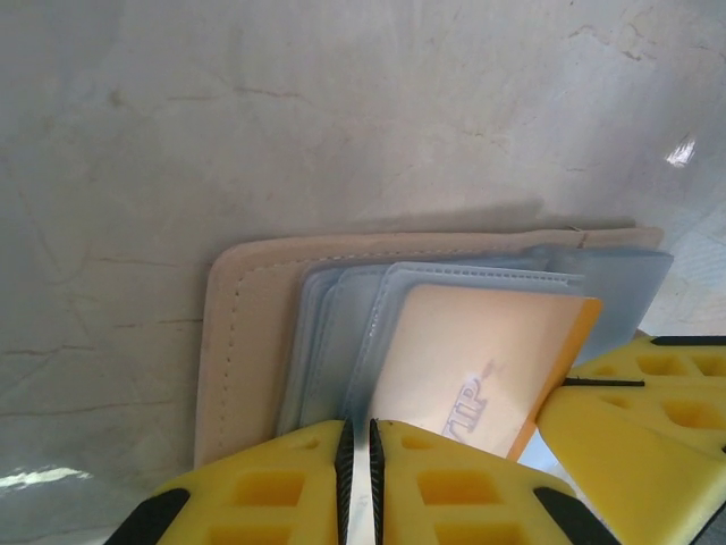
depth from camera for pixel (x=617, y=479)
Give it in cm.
10.1cm.
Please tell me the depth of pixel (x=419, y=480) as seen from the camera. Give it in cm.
6.6cm.
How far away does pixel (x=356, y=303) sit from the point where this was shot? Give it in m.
0.079m.
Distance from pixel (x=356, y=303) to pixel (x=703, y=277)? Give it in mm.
254mm.
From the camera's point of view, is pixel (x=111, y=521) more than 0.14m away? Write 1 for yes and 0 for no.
0
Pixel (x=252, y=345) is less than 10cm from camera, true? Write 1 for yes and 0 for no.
1
